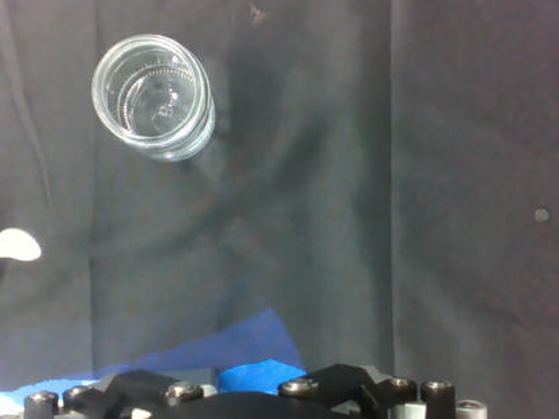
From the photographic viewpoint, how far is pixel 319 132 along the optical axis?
16.84 inches

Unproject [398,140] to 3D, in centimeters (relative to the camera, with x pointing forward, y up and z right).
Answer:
(43.2, 4.9, 8.4)

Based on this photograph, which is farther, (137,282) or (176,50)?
(137,282)

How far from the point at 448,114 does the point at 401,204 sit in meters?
0.072

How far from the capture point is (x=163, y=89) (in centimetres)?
40.6

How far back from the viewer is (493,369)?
43.8 cm

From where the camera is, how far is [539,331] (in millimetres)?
440

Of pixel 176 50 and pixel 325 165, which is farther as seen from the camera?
pixel 325 165

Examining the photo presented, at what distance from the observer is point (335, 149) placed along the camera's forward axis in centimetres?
42.9

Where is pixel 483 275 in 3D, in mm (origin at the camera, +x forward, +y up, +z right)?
(437, -47, 143)

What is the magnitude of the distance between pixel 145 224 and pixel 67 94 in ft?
0.345

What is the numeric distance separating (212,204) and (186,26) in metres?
0.126

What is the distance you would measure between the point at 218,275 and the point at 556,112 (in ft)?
0.871

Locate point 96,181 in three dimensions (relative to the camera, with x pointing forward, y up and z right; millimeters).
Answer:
(416, 19, -127)

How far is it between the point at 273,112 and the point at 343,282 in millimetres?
130

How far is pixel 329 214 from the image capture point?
1.407ft

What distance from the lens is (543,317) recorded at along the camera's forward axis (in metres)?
0.440

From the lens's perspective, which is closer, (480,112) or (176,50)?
(176,50)

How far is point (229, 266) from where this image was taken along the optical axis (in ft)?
1.390

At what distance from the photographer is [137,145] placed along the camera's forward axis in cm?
33.1

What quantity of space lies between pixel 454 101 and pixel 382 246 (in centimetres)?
11.4
